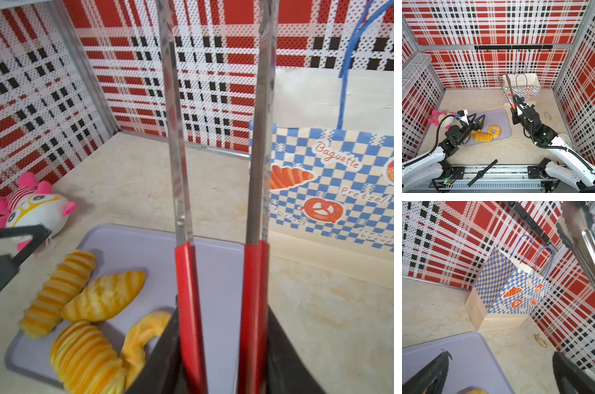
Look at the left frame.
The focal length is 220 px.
From this photo, how wide is the bread at (103,296)? In metres, please. Reply in plain English.

It's about 0.069 meters across.

Give me the range from the camera to the tray at (141,248). In metres, please. Reply in plain English.

Roughly 0.476 meters.

